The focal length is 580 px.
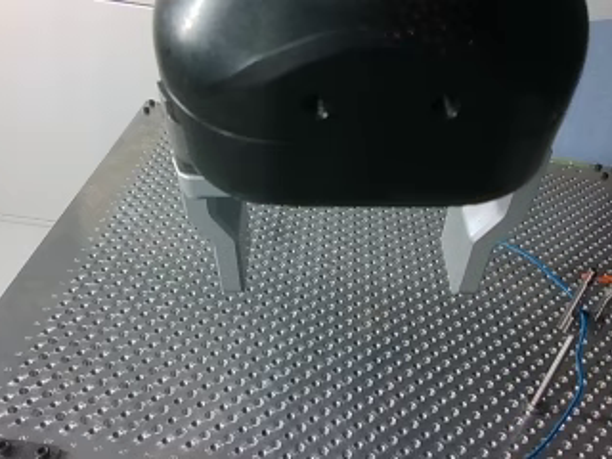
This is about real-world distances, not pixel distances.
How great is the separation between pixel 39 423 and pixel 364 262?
38.9 cm

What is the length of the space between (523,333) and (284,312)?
0.865 feet

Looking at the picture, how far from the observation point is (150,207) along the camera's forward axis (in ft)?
2.447

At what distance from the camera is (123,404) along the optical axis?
498 mm

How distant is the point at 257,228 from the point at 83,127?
3.264 ft

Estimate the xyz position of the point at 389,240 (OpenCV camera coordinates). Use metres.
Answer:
(0.108, 0.014, 0.753)

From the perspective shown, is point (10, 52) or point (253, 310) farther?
point (10, 52)

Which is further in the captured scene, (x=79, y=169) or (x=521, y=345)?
(x=79, y=169)

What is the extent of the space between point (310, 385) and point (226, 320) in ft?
0.381

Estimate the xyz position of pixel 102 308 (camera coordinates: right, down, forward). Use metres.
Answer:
(-0.207, 0.081, 0.589)

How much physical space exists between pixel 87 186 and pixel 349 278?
0.367 m

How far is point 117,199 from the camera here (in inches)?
29.54

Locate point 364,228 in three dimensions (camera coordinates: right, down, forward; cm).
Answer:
(7.7, -0.1, 76.8)

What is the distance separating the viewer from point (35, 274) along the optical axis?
2.025 feet

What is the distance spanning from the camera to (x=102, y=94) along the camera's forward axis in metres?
1.477

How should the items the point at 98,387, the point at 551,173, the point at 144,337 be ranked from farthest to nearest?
1. the point at 551,173
2. the point at 144,337
3. the point at 98,387

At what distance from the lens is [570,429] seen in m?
0.536

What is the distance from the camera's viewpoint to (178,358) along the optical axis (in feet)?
1.802

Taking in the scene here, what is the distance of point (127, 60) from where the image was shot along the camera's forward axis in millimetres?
1414

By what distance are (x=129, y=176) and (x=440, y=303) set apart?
0.448 meters

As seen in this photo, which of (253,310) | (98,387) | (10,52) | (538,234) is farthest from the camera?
(10,52)

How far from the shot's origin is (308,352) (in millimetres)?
574

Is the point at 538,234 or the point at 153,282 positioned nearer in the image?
the point at 153,282
